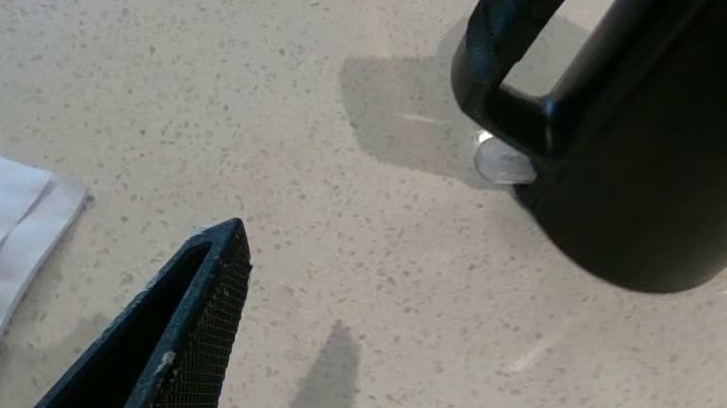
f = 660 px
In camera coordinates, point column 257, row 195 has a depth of 32.2 centimetres.
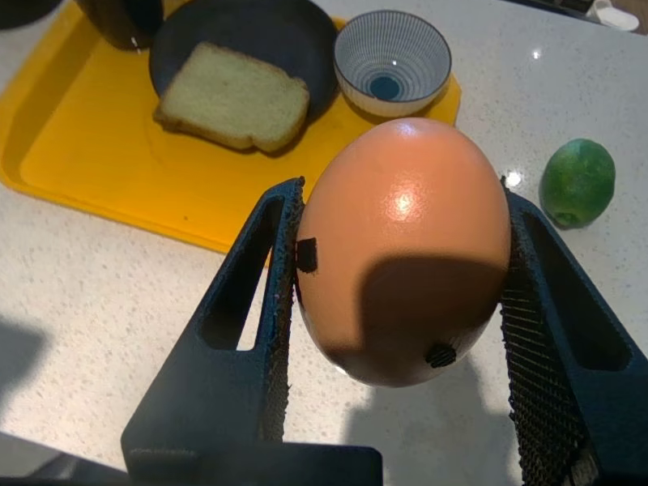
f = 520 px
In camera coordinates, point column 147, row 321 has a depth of 45.6 centimetres.
